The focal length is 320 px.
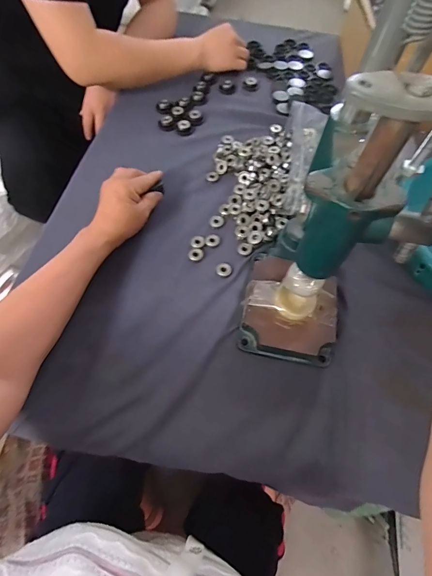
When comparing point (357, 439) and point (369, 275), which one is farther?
point (369, 275)

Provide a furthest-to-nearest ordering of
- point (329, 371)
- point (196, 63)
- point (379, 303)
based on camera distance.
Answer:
point (196, 63) → point (379, 303) → point (329, 371)

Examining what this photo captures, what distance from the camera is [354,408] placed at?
1.209 ft

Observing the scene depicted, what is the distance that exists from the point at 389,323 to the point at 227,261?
0.753 feet

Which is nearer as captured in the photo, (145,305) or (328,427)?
(328,427)

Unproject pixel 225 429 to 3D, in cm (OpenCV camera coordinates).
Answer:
(1.1, 15.7, 35.6)

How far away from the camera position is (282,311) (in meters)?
0.39

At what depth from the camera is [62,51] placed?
527 millimetres

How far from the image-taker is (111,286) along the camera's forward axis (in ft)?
1.40

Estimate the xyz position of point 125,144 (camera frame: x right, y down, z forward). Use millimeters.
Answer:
(-167, -266, 592)

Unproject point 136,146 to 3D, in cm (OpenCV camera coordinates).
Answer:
(-14.7, -26.0, 59.2)

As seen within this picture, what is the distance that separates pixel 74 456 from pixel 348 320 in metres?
0.40

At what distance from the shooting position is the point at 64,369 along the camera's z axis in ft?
1.23

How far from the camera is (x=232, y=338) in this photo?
40.4 centimetres

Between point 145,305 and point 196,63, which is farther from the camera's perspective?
point 196,63

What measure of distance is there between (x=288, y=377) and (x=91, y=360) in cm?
23.8

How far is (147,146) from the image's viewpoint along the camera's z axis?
59.7 centimetres

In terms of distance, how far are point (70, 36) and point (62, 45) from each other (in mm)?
20

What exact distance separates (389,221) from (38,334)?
358 millimetres

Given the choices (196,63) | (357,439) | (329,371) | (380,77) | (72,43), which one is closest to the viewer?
(380,77)

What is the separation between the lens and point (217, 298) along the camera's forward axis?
0.44 m

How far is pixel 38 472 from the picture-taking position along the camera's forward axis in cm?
50.6

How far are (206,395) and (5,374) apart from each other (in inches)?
8.03
